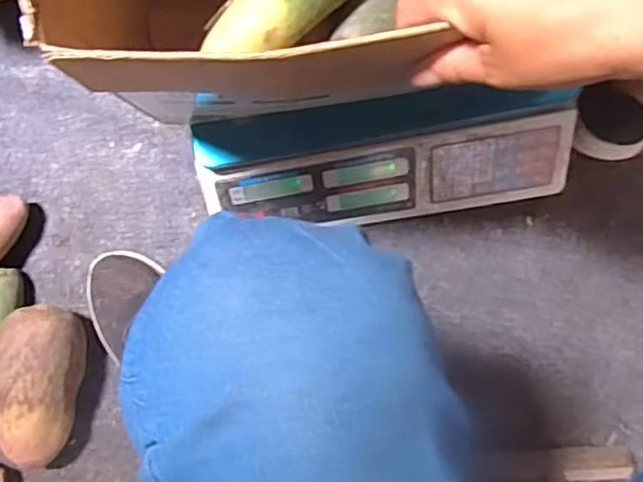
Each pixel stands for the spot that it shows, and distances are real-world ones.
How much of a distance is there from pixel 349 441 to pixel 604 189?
0.548 m

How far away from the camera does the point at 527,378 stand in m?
0.684

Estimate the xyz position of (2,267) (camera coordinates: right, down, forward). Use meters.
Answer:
(-0.329, 0.027, 0.662)

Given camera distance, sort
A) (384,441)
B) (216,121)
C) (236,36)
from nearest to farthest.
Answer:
(384,441) → (236,36) → (216,121)

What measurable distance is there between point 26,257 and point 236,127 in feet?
0.937

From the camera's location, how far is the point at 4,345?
1.998 feet

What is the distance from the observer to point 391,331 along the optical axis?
225mm

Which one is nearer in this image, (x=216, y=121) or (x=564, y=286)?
(x=216, y=121)

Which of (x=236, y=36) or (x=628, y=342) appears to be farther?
(x=628, y=342)

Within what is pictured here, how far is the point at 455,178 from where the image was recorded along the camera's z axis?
25.24 inches

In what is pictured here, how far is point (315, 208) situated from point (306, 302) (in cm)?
43.2

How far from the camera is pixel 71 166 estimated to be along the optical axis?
685mm

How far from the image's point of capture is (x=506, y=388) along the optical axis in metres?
0.684

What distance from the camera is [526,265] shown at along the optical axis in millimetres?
687

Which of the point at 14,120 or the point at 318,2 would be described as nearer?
the point at 318,2

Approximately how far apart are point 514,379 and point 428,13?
18.03 inches

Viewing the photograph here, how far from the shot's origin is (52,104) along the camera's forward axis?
680 mm

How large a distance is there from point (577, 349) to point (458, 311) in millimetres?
116

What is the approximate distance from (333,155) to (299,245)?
380 millimetres

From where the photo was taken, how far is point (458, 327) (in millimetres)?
691

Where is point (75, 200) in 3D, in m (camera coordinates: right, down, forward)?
(-0.261, -0.043, 0.685)

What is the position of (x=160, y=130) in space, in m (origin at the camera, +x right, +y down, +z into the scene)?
(-0.167, -0.114, 0.674)

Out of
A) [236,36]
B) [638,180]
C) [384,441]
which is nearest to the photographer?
[384,441]
